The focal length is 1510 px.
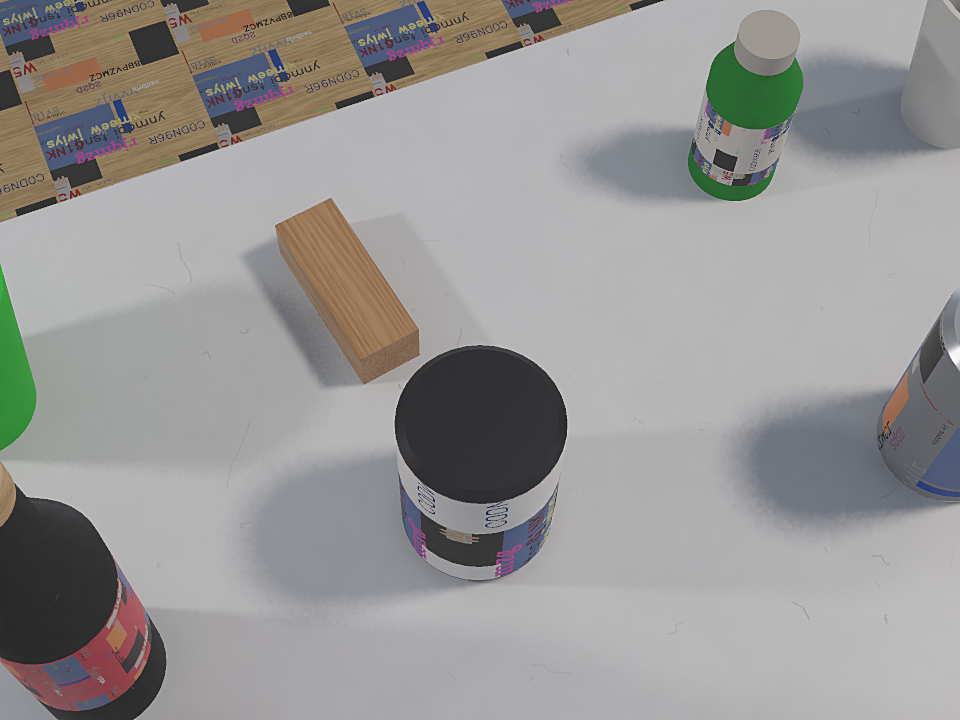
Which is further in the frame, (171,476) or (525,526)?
(171,476)

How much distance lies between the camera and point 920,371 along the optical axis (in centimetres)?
68.7

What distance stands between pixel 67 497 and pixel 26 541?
0.215 meters

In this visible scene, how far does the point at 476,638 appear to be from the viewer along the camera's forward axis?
713 millimetres

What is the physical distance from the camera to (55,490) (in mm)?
743

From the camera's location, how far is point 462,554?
69.0 centimetres

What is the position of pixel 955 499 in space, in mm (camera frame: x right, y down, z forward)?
(233, 68, 741)

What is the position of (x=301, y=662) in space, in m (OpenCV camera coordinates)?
(-0.083, 0.141, 0.706)

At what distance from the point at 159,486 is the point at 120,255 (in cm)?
13.5

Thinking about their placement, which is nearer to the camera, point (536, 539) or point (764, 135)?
point (536, 539)

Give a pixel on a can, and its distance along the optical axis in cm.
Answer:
(479, 460), 63.4 cm

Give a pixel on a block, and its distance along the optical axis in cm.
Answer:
(348, 291), 76.2 cm

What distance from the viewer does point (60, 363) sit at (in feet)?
2.538

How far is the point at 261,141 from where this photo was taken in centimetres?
83.7

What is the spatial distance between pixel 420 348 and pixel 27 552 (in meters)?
0.288

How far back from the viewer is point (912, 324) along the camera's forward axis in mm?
792

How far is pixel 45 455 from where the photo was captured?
751 millimetres

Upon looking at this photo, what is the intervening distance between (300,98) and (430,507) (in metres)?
1.354

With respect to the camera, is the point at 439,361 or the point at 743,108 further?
the point at 743,108
